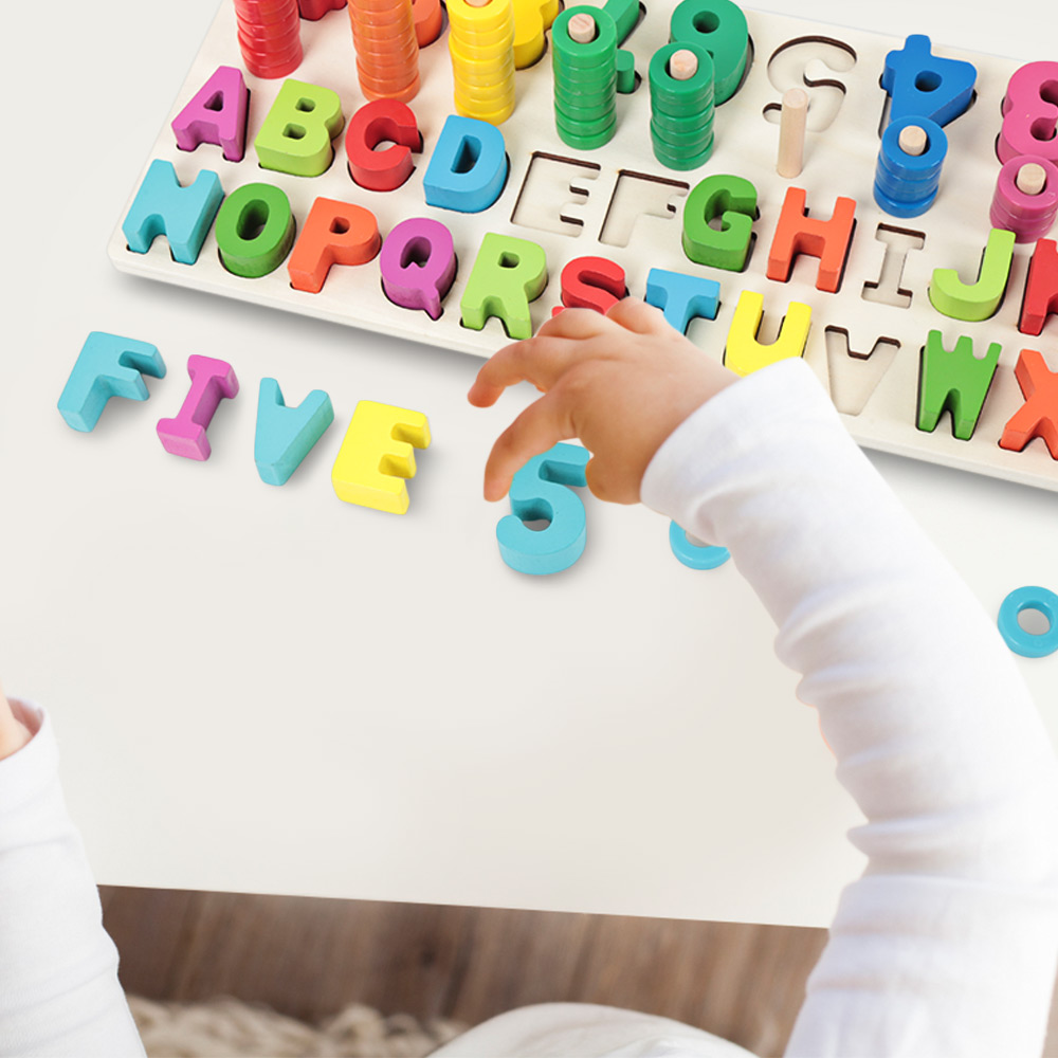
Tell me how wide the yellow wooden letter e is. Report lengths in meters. 0.027 meters
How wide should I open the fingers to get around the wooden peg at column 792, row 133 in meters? 0.009 meters
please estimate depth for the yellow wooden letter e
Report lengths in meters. 0.654 meters
